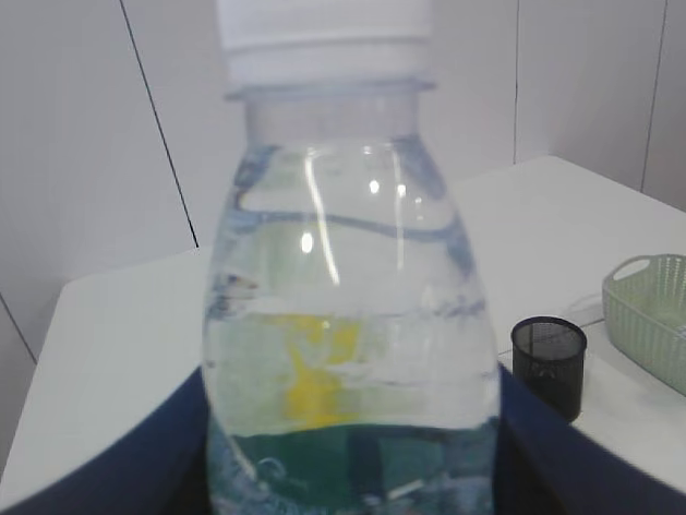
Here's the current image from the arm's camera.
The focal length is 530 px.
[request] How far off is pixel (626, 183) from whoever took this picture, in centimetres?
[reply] 141.0 cm, roughly.
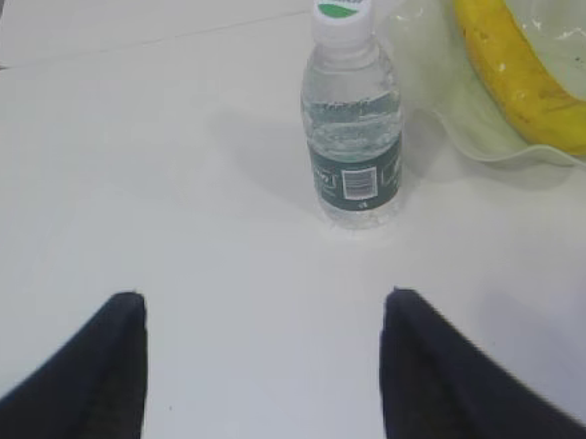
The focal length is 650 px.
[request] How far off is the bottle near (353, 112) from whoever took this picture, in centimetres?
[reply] 36.1 cm, roughly.
